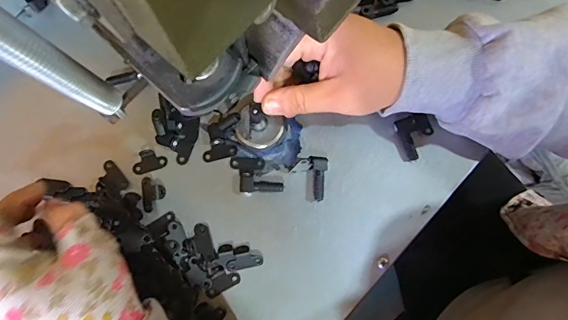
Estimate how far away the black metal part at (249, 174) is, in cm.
32.6
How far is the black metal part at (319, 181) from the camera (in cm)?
32.4
